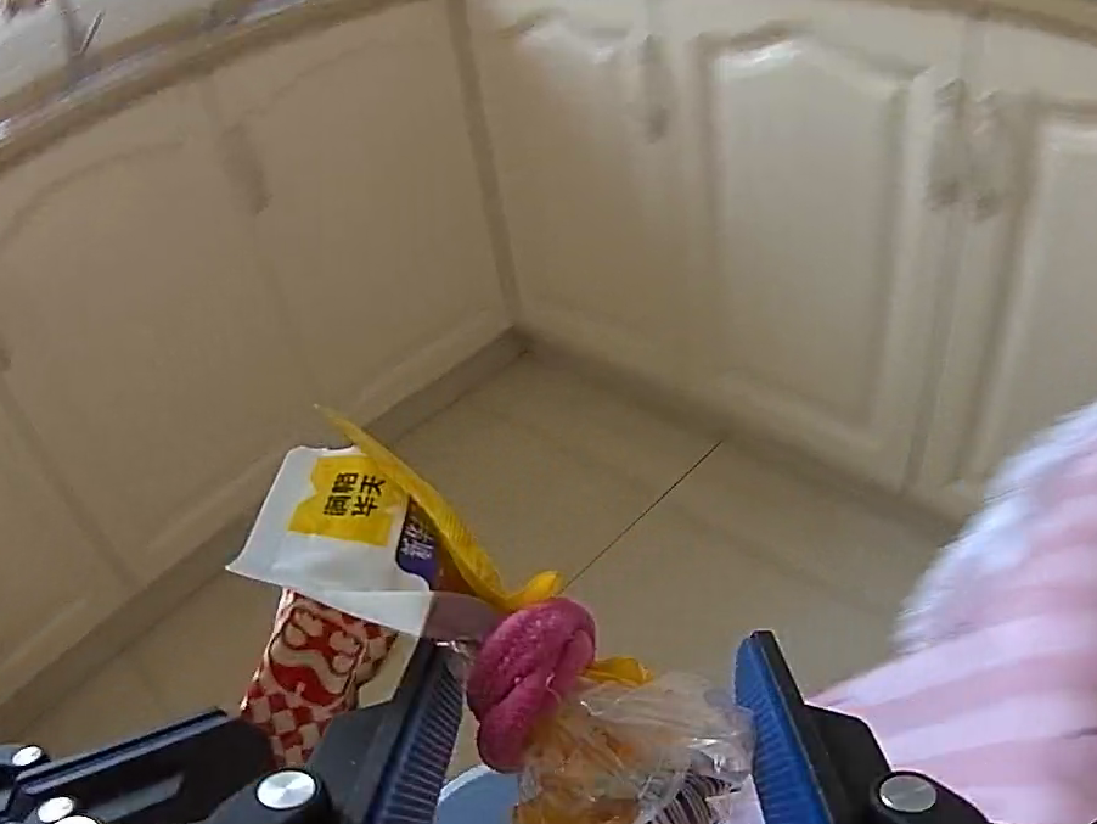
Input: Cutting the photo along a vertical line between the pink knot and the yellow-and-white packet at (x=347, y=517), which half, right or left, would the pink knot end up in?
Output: right
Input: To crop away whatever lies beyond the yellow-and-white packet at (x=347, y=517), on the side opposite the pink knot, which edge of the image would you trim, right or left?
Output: left
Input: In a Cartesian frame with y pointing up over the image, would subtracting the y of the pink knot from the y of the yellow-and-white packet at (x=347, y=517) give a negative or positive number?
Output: positive
